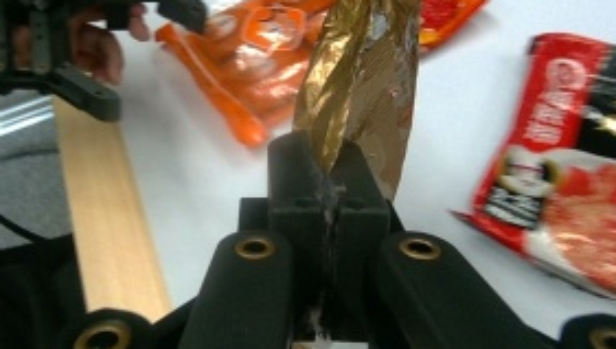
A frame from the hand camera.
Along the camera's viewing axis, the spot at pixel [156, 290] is 32.7 cm out.
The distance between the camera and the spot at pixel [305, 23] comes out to 41.3 cm.
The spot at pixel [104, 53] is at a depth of 33.9 cm.
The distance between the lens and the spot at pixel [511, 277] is 30.5 cm.
